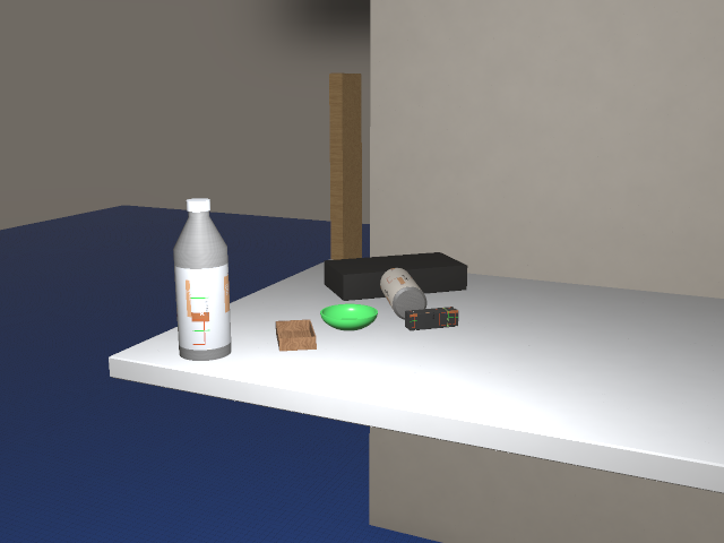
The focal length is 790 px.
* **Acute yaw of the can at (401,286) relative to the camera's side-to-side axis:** 83°
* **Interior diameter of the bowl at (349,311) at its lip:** 3.1 inches
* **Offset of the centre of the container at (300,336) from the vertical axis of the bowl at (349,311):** 4.0 inches
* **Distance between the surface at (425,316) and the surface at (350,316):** 4.8 inches
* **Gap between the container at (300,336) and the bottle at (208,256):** 2.5 inches
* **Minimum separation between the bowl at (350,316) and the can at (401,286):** 1.1 inches
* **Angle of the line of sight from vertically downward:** 77°
